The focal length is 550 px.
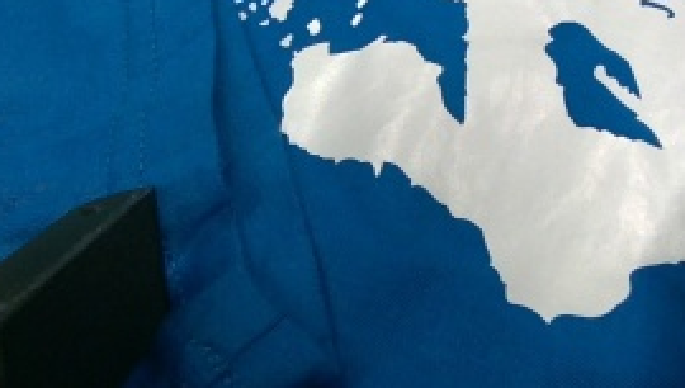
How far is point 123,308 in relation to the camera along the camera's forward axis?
7.4 cm

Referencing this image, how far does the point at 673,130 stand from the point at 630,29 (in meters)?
0.02

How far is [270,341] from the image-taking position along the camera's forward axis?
8.1 centimetres

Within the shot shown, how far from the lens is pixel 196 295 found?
0.09 metres

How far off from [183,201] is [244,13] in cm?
4.4

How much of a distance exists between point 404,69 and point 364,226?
0.104 feet

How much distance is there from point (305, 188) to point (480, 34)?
4.6 cm

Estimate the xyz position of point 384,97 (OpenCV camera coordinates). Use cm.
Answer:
(0.8, -1.7, 9.9)

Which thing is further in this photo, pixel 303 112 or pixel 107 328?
pixel 303 112

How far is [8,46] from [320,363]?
0.09 m

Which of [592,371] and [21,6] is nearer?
[592,371]

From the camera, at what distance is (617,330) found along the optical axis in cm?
8.0

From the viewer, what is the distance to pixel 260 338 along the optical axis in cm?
8.1

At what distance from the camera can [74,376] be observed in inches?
2.57

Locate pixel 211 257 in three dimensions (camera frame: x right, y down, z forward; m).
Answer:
(-0.020, 0.010, 0.087)

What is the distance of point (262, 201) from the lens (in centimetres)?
9.2

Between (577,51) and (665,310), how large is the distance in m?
0.05

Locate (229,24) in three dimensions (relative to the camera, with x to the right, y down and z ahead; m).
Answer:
(-0.022, -0.033, 0.109)

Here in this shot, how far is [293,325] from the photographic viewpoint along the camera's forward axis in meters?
0.08

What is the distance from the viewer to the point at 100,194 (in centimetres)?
9.3

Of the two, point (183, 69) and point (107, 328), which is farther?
point (183, 69)
